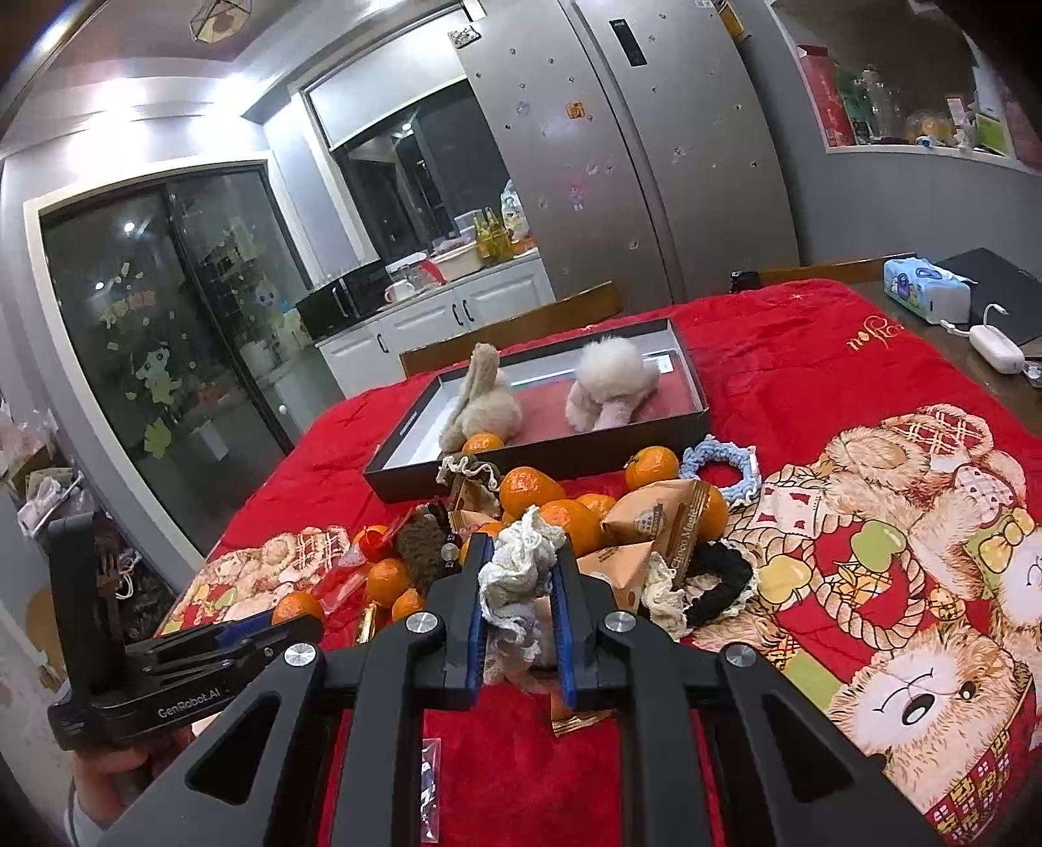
> To move the blue crocheted scrunchie near column 743, row 492 onto the spot where the pink plush toy near column 617, row 380 is, which way and how far in camera left/right, up/down and forward/back?
Left 6.7 centimeters; up 7.8 centimeters; forward 7.1 centimeters.
> Do you think the pink plush toy is too wide for the gripper fingers if they open to 3 centimeters? Reply YES or NO.
YES.
